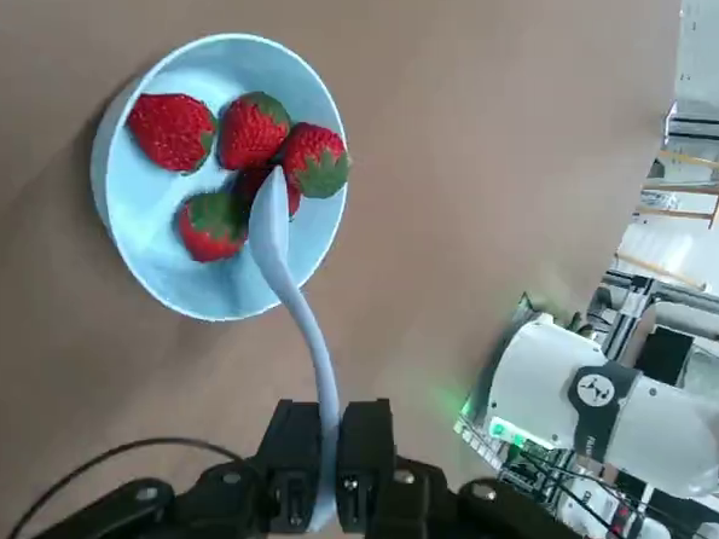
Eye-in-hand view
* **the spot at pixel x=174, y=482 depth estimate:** 27.4 cm.
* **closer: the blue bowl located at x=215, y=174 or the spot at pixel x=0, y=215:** The spot at pixel x=0, y=215.
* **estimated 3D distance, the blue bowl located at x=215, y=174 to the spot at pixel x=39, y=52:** 8.1 cm.
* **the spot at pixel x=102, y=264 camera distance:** 21.1 cm.
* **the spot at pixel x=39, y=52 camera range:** 17.4 cm.
